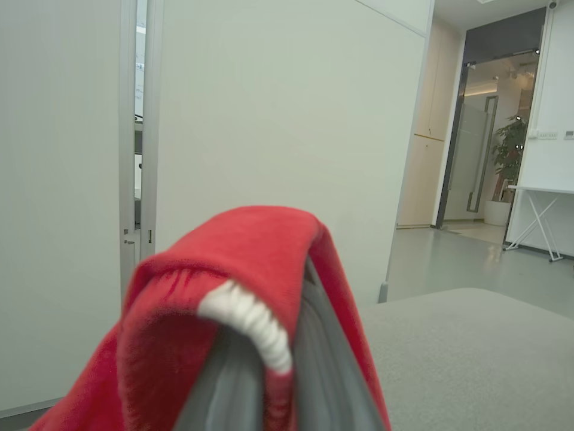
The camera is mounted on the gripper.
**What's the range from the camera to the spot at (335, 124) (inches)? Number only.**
38

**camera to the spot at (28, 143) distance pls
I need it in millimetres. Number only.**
559

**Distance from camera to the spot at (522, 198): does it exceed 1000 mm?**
yes

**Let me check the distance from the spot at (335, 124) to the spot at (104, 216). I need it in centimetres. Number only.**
72

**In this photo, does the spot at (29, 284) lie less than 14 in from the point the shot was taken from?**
no

